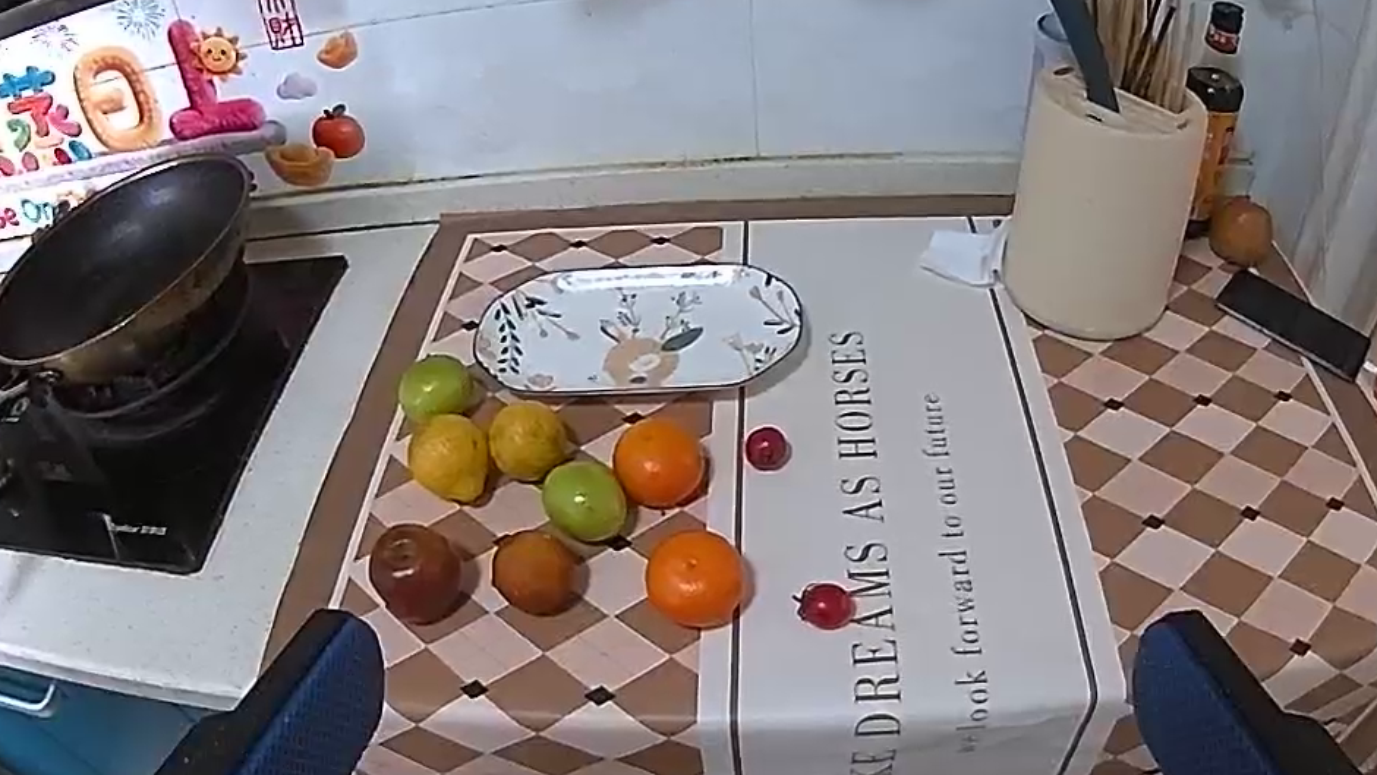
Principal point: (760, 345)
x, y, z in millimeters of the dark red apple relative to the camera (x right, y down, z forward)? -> [-220, 139, 547]
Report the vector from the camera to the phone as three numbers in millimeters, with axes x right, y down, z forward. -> [503, -33, 745]
